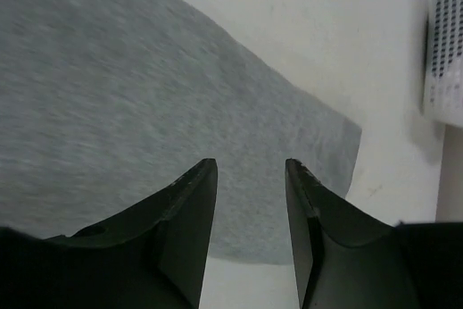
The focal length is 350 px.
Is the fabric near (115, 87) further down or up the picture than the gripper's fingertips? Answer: up
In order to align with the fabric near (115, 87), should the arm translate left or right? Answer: left
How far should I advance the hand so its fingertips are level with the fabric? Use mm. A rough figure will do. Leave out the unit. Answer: 75
